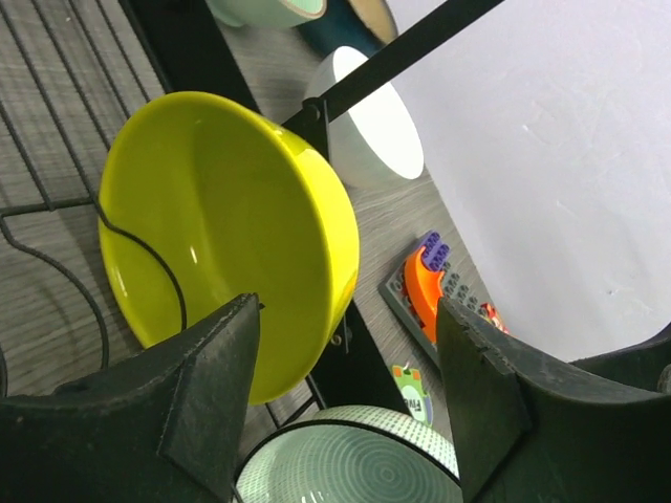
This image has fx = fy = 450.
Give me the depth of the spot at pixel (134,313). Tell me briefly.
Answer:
It's 0.193 meters away.
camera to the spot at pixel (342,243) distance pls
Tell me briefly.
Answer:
0.147 meters.
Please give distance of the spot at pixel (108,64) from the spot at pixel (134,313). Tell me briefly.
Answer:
roughly 0.146 meters
